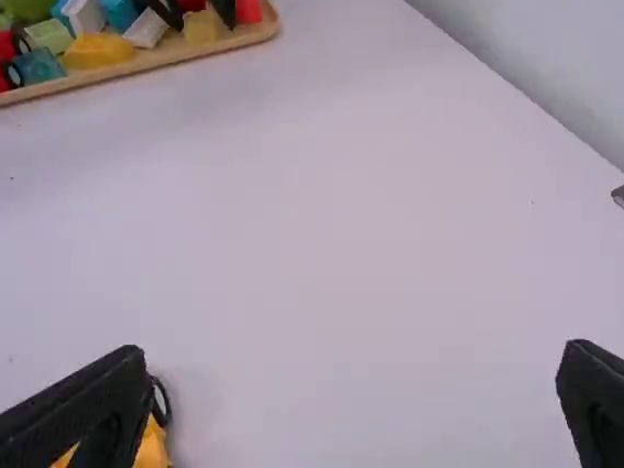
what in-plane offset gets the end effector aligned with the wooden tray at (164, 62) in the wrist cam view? Shift it 19 cm left and 2 cm up.
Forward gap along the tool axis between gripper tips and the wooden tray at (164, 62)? 39 cm more.
